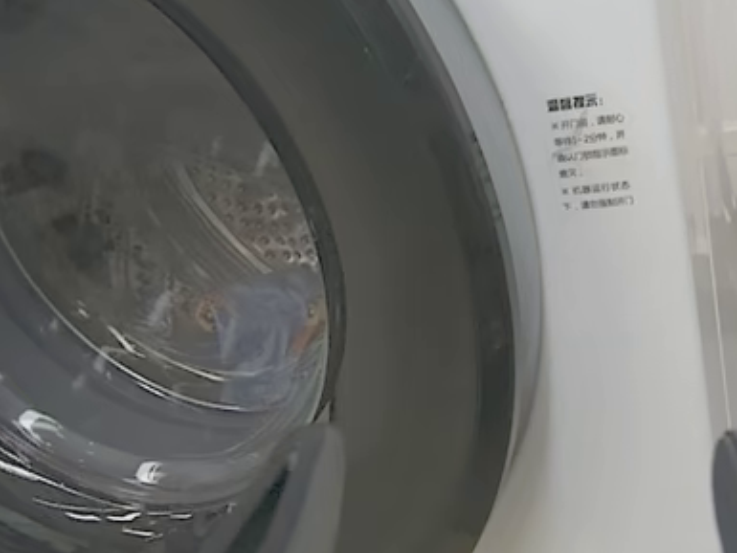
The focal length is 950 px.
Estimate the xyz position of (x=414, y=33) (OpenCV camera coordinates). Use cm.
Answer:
(1.6, -8.2, 32.4)

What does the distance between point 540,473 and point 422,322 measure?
10.9 cm

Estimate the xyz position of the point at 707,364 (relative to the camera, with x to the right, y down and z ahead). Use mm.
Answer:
(143, 37, 383)

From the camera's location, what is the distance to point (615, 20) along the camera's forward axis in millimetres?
332

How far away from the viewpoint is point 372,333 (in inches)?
15.16

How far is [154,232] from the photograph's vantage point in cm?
57.9

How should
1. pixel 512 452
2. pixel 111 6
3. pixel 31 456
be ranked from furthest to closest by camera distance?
1. pixel 31 456
2. pixel 111 6
3. pixel 512 452

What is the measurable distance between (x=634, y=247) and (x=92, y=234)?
0.339 m

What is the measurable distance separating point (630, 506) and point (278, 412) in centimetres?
21.4

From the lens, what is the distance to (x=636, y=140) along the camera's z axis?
34.5 cm

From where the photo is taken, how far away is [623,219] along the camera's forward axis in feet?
1.179

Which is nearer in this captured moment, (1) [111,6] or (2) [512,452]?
(2) [512,452]

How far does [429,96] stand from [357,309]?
3.92 inches

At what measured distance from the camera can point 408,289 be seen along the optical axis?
0.364 meters

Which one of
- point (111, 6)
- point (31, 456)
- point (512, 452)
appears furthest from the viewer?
point (31, 456)

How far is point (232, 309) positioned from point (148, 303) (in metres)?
0.050

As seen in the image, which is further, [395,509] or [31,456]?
[31,456]

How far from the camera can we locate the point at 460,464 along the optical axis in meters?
0.379

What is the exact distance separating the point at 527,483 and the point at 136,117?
0.279 meters

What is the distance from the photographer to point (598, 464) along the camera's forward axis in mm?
410

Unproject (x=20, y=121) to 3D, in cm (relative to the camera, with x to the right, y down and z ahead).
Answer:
(-18.5, -8.3, 53.8)

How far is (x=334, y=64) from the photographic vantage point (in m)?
0.337
